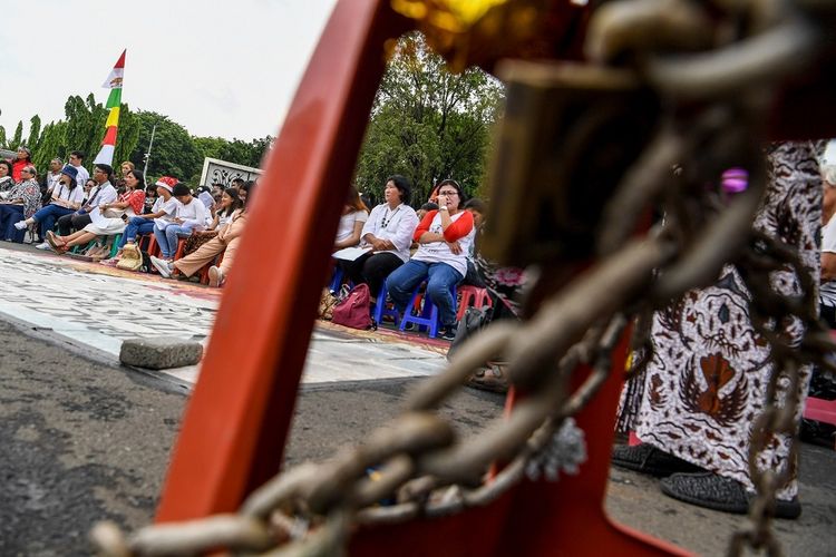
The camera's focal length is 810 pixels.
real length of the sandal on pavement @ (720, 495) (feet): 0.9
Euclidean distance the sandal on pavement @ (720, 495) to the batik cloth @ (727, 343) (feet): 0.9
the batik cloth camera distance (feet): 5.0
